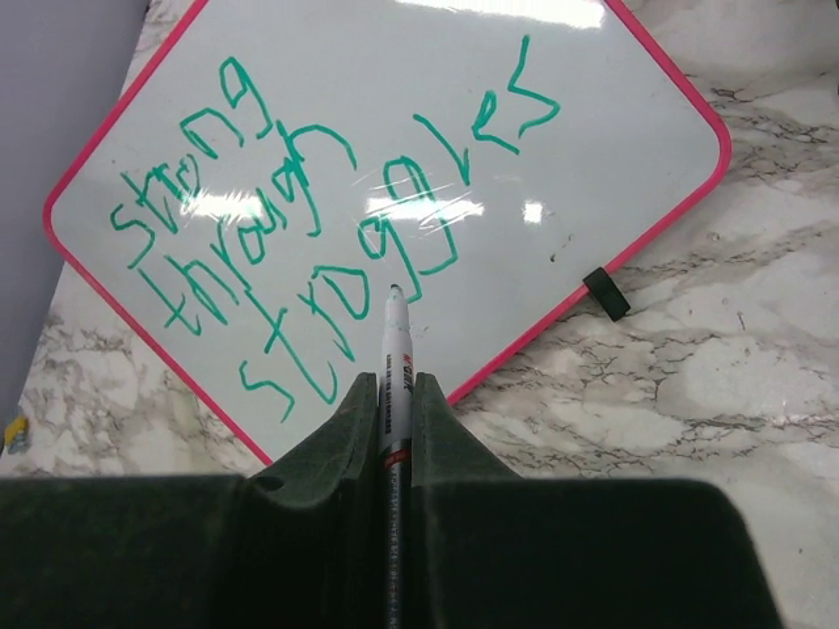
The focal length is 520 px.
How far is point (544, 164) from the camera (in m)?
0.289
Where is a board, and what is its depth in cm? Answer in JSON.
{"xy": [304, 156], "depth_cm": 30.7}
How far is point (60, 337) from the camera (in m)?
0.600
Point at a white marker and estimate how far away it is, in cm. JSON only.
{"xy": [397, 347], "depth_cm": 15.3}
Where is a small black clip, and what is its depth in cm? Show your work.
Pixel: (604, 291)
Opposite edges: (591, 272), (622, 316)
Size in pixels = √((622 − 591)² + (316 − 272)²) = 54 px
True size ≈ 3.2 cm
Distance from the camera = focal length × true size / size in pixels = 520 × 3.2 / 54 = 30.8 cm
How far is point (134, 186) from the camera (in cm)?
32.7
